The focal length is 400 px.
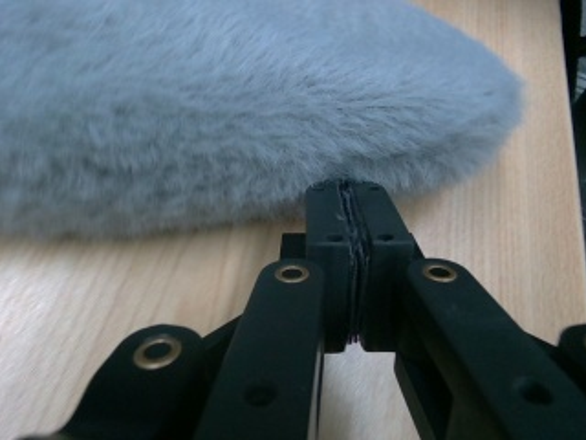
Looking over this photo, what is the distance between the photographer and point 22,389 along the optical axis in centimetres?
9.1

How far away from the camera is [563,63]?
6.41 inches

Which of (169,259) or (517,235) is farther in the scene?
(517,235)

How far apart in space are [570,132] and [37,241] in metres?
0.18

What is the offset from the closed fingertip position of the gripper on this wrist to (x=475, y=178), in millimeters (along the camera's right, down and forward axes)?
(46, -16, 20)

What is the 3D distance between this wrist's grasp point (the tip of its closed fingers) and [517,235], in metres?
0.06

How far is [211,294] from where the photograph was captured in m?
0.10

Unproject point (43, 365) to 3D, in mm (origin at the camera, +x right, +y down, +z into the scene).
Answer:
(-57, 33, 93)

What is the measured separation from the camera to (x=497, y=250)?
0.12m

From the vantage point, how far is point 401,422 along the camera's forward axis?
0.330 ft

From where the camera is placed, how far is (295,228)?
104 millimetres

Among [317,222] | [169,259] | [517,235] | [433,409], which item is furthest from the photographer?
[517,235]

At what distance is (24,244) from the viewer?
9.7 centimetres

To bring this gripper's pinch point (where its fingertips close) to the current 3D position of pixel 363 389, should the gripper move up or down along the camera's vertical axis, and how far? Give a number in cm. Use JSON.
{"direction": "down", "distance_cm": 4.2}

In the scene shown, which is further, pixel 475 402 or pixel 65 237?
pixel 65 237

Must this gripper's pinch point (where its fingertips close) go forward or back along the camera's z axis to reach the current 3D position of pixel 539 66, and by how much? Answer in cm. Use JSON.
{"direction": "forward", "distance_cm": 4.8}

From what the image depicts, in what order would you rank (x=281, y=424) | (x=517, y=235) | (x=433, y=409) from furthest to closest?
(x=517, y=235) → (x=433, y=409) → (x=281, y=424)

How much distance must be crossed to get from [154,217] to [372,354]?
0.07 m

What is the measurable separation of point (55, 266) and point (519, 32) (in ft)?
0.63

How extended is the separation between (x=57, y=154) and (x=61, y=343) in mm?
44

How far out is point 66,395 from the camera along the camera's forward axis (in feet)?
0.30

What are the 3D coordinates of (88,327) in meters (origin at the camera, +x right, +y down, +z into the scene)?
(-0.049, 0.026, 0.098)

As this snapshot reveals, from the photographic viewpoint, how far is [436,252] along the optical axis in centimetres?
12.0

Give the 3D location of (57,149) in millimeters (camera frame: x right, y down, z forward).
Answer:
(-52, -16, 91)

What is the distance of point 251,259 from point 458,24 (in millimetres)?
132

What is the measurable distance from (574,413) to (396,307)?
3.8 centimetres
